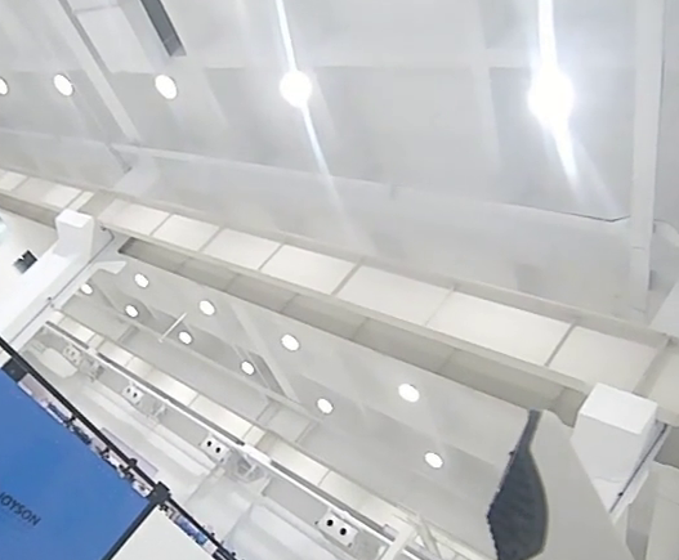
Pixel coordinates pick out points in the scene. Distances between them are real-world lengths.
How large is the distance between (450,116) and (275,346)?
543.3 centimetres

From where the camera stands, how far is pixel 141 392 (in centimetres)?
1213.6

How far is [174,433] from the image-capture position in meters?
11.76

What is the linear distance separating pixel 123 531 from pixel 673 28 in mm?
7444

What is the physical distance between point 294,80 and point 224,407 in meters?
6.27

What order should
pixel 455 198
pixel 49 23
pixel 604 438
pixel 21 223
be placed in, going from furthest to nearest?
1. pixel 21 223
2. pixel 49 23
3. pixel 455 198
4. pixel 604 438

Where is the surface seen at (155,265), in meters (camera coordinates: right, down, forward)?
(-3.946, -0.353, 13.177)

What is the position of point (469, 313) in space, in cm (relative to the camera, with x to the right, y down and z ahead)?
(188.7, 52.6, 961.3)

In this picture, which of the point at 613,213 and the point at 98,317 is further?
the point at 98,317

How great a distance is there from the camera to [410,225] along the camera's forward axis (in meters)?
10.42

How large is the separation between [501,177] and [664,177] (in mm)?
1973

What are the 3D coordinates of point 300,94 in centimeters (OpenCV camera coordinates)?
(-63.0, -284.5, 1014.3)

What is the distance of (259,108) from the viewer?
10840 millimetres

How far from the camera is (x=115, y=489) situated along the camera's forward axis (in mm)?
2947

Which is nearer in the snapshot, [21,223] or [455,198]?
[455,198]

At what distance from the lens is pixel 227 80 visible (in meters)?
10.84

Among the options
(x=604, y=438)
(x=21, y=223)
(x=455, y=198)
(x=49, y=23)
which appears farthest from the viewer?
(x=21, y=223)

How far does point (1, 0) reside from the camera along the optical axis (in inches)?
467.08

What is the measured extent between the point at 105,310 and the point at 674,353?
431.18 inches

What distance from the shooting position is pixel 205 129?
38.581 feet

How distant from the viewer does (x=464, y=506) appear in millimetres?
10504

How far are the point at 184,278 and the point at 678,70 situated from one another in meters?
8.74

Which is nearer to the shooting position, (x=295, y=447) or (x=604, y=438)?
(x=604, y=438)
